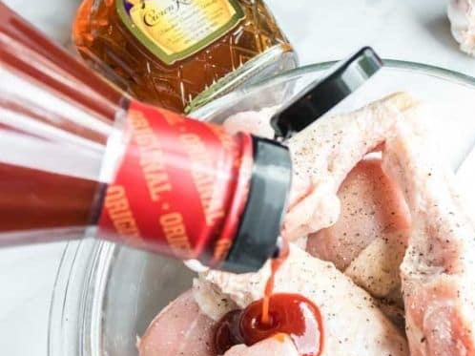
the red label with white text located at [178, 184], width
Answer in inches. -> 1.8 inches
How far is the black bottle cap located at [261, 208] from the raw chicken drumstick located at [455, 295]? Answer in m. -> 0.138 meters
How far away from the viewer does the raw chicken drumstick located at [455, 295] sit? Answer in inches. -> 21.2 inches
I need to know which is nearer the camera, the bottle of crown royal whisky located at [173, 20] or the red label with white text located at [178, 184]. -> the red label with white text
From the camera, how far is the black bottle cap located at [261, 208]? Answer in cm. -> 43.2 centimeters
